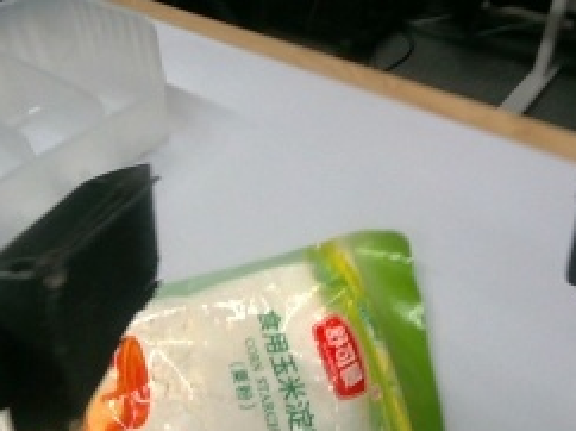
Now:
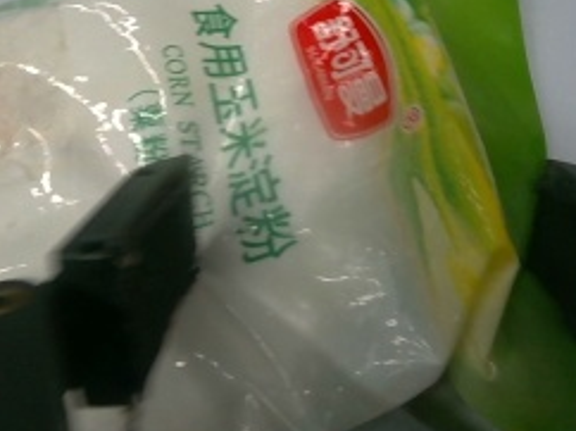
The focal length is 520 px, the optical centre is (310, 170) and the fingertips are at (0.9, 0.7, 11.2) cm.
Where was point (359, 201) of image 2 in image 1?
out of view
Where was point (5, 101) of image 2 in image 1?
[165, 361]
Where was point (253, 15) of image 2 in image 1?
[291, 318]
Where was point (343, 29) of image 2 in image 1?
[340, 334]
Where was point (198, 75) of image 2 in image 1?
[264, 353]
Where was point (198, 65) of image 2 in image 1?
[263, 347]
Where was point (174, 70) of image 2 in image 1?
[251, 352]
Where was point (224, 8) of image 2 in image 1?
[274, 311]
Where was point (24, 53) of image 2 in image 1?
[170, 332]
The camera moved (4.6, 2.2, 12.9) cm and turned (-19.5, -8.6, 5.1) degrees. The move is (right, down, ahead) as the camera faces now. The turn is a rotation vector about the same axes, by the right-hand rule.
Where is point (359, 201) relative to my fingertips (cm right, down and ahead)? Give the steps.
Same point in image 1: out of view, so can't triangulate
Depth ≈ 10.0 cm
Right of the camera = (x − centre x) × depth ÷ focal length = (359 − 310) × 10.0 ÷ 520 = 0.9 cm
Down from the camera = (y − centre y) × depth ÷ focal length = (201 − 170) × 10.0 ÷ 520 = 0.6 cm
Offset = (right, down, depth) − fingertips = (0.9, 0.6, 10.0) − (0.9, 0.7, 11.2) = (0.0, -0.1, -1.2) cm
Between the fingers? yes
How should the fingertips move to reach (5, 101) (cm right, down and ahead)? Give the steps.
Same point in image 1: (165, 361)
Lens distortion: small
Corrected for the turn = (165, 361) rotated by (19.5, 8.6, -5.1) degrees = (262, 181)
Disparity in x = 262 − 5 = 257 px
Pixels from centre = 262 − 310 = -48 px
Depth = (focal length × move right − pixels from centre × move ahead) ÷ disparity = (520 × 4.6 − (-48) × 12.9) ÷ 257 = (2392 − (-619.2)) ÷ 257 = 3011.2 ÷ 257 = 11.7 cm
Right of the camera = (x − centre x) × depth ÷ focal length = (5 − 310) × 11.7 ÷ 520 = -6.9 cm
Down from the camera = (y − centre y) × depth ÷ focal length = (101 − 170) × 11.7 ÷ 520 = -1.6 cm
Offset = (right, down, depth) − fingertips = (-6.9, -1.6, 11.7) − (0.9, 0.7, 11.2) = (-7.8, -2.3, 0.5) cm
Between the fingers? no
